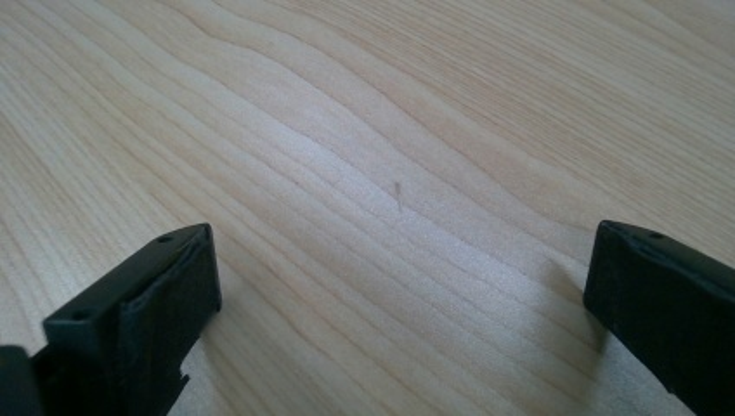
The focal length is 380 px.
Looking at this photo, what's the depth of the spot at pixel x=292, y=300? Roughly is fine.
0.10 m.
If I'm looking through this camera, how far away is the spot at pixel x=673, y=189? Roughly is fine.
0.11 m.
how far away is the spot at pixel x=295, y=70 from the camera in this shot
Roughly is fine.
0.13 m.
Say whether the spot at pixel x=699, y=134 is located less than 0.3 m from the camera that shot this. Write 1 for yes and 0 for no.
1
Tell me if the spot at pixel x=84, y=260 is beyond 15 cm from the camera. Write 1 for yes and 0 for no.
0
